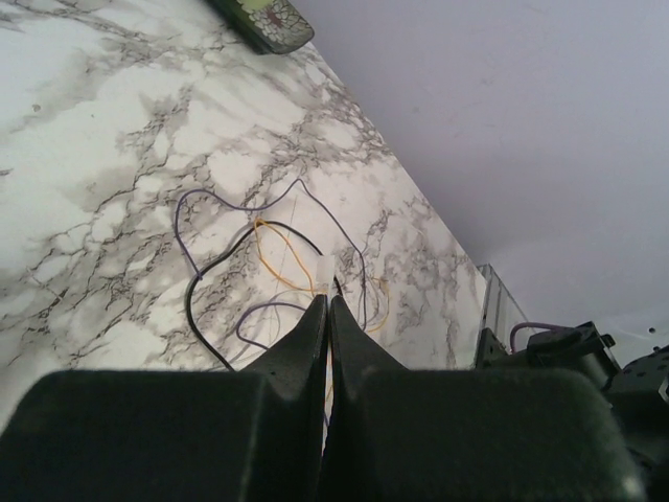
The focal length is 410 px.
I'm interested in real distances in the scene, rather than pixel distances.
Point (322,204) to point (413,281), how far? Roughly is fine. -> about 16 centimeters
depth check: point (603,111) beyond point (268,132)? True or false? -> true
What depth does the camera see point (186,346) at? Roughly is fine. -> about 25 centimeters
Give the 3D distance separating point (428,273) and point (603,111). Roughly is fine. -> about 39 centimeters
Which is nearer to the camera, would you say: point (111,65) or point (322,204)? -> point (111,65)
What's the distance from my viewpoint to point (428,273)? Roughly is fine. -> about 55 centimeters
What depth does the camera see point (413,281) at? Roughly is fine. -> about 51 centimeters
